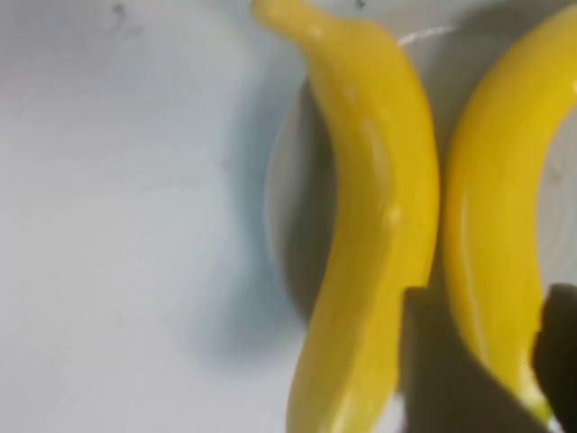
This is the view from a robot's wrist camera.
Operator: So how far away from us is point [43, 26] in this picture?
Robot: 24.5 cm
Operator: distance camera point [246, 361]
Robot: 26.1 cm
Operator: Along the viewing direction, how far away is point [225, 30]?
Robot: 24.2 cm
Operator: distance from camera to point [82, 217]?
Robot: 25.1 cm
